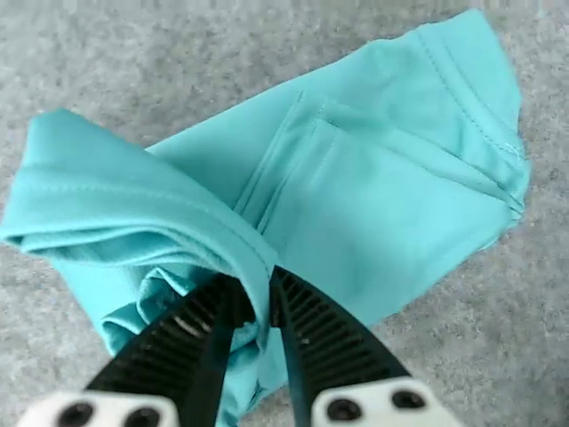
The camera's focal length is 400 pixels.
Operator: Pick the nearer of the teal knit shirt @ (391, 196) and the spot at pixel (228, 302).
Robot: The spot at pixel (228, 302) is in front.
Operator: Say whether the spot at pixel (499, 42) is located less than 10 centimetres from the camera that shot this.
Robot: no
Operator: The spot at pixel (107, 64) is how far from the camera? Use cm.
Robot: It's roughly 18 centimetres from the lens.
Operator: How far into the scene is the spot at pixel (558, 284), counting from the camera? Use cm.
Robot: Looks like 21 centimetres.
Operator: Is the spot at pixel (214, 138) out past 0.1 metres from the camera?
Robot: yes
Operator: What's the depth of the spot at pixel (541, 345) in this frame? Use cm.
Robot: 21 centimetres.
